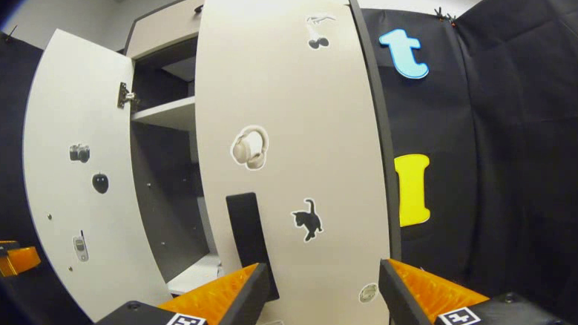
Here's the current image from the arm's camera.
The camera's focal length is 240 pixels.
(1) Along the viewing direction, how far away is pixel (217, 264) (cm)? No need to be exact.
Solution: 60 cm.
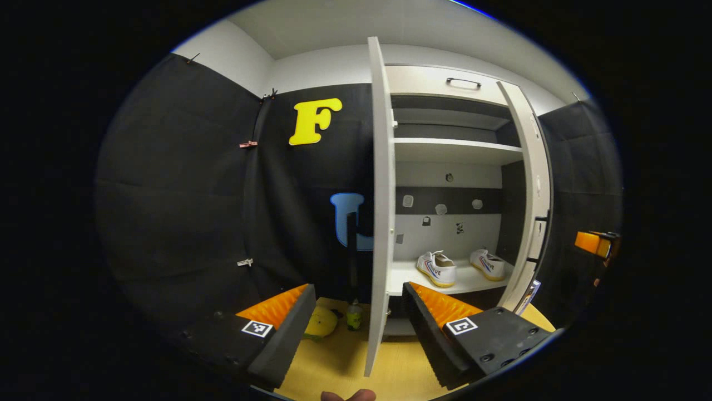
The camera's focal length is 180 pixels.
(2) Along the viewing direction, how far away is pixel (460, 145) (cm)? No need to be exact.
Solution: 41 cm.
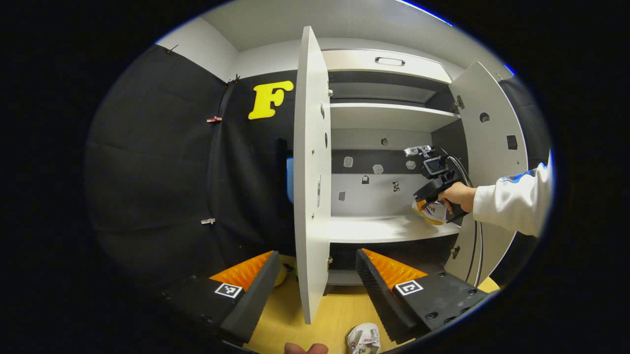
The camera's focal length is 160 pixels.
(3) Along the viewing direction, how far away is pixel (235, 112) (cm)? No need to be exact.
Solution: 89 cm.
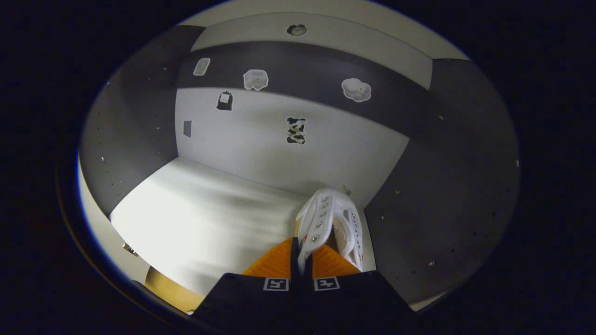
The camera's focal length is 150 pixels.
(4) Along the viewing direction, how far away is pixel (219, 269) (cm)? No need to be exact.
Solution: 13 cm.
